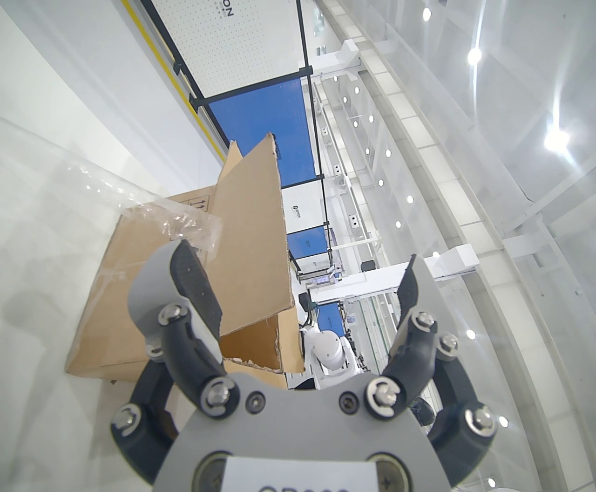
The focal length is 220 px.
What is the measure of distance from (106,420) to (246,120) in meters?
2.596

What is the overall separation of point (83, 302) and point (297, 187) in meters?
3.271

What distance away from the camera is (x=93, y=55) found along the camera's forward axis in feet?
3.414

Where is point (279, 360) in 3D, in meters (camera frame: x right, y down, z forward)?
(-0.051, 0.239, 0.457)

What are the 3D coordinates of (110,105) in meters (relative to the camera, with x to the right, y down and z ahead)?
(-1.057, -0.762, 1.129)

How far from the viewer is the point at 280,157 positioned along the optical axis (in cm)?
280.5

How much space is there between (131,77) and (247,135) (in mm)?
1241

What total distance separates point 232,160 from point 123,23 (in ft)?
6.177

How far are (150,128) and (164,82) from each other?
0.574 meters

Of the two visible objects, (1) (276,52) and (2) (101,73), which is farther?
(1) (276,52)

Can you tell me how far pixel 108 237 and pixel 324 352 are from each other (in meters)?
0.503

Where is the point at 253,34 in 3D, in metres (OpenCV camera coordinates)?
(-0.410, -1.671, 1.670)

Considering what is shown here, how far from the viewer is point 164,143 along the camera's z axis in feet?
5.105

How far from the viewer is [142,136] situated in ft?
4.414

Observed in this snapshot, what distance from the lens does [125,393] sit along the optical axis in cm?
27.5

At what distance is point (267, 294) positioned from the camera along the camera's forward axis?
0.630ft

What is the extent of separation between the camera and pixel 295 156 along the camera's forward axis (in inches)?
111.48

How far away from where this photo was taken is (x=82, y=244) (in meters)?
0.273

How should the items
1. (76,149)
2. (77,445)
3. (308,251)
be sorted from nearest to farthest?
(77,445) → (76,149) → (308,251)

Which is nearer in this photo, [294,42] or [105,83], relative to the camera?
[105,83]

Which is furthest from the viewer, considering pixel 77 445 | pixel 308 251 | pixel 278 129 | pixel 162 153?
pixel 308 251

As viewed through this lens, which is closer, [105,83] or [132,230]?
[132,230]

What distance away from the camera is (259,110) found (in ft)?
7.337
